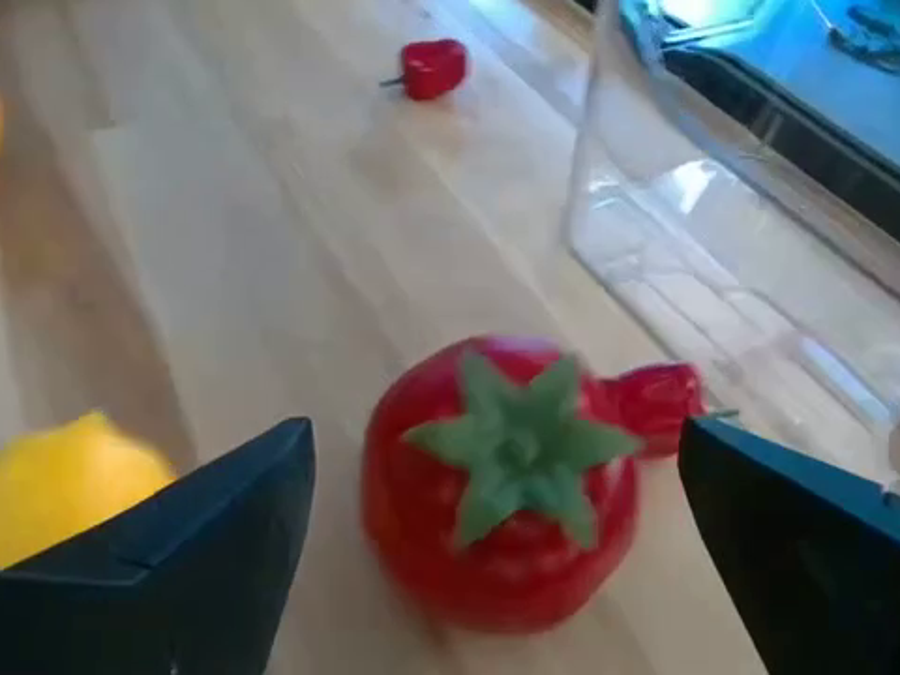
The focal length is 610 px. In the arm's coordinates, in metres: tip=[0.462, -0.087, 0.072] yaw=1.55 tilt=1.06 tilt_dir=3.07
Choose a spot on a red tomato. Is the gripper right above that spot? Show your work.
Red tomato: at (507, 584)
Going straight down, the gripper lands at: (495, 492)
Gap right in the picture ≈ 0.003 m
Gap up in the picture ≈ -0.014 m
Picture right, in the arm's axes = (cos(yaw), sin(yaw)) = (cos(1.55), sin(1.55)) = (0.021, 1.000)
Picture up, in the arm's axes = (-sin(yaw), cos(yaw)) = (-1.000, 0.021)
Move = gap right · picture right + gap up · picture up = 0.003 · (0.021, 1.000) + (-0.014) · (-1.000, 0.021) = (0.014, 0.003) m
Goal = tip + move = (0.462, -0.087) + (0.014, 0.003) = (0.476, -0.084) m
Length of the move = √(0.014² + 0.003²) = 0.014 m
Lined up (within 0.02 m)? 0.014 < 0.02, so yes
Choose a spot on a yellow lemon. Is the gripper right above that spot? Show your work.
Yellow lemon: at (70, 475)
Going straight down, the gripper lands at: (495, 492)
Gap right in the picture ≈ -0.093 m
Gap up in the picture ≈ 0.006 m
Picture right, in the arm's axes = (cos(yaw), sin(yaw)) = (cos(1.55), sin(1.55)) = (0.021, 1.000)
Picture up, in the arm's axes = (-sin(yaw), cos(yaw)) = (-1.000, 0.021)
Move = gap right · picture right + gap up · picture up = -0.093 · (0.021, 1.000) + 0.006 · (-1.000, 0.021) = (-0.008, -0.093) m
Goal = tip + move = (0.462, -0.087) + (-0.008, -0.093) = (0.454, -0.180) m
Length of the move = √((-0.008)² + (-0.093)²) = 0.093 m
Lined up (within 0.02 m)? 0.093 ≥ 0.02, so no
